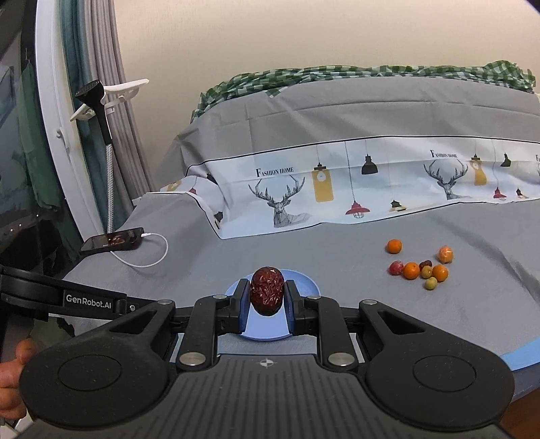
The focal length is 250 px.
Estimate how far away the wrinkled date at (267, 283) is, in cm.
13.8
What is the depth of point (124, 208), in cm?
101.2
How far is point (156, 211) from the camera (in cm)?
63.3
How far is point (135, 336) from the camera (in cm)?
6.4
